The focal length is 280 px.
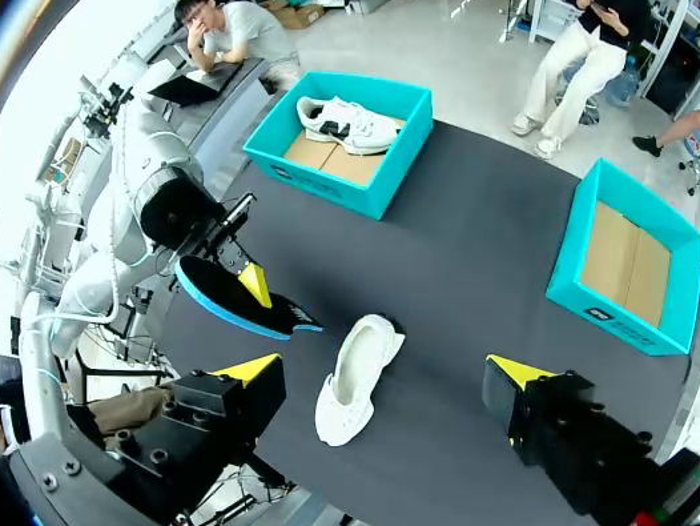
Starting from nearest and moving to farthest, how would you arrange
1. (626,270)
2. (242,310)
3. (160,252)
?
(242,310) → (160,252) → (626,270)

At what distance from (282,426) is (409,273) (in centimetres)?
46.1

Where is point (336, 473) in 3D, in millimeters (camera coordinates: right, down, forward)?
(-48, 472, 500)

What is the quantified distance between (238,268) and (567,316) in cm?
59.4

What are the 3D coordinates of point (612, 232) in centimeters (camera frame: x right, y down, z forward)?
(61.0, -7.1, 43.6)

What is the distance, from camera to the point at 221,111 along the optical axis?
1.016 m

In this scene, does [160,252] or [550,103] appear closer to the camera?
[160,252]

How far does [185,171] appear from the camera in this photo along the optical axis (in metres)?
0.278

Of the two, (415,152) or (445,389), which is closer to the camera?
(445,389)

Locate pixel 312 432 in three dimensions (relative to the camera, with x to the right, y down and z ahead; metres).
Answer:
(-0.095, 0.376, 0.541)

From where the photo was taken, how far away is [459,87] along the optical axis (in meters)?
1.595

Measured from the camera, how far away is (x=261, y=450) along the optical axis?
1.840 ft

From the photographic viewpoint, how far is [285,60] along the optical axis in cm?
126.7

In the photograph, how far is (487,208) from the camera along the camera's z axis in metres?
0.553

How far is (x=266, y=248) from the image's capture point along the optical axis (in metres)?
0.690

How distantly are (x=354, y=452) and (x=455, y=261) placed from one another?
1.529 feet

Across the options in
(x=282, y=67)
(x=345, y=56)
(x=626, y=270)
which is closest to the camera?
(x=626, y=270)

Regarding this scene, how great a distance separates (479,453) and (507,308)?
314mm

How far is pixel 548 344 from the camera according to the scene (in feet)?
1.455

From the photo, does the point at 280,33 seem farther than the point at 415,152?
Yes

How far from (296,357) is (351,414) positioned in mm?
191

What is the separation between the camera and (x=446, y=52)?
67.95 inches

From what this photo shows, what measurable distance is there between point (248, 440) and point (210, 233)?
227mm
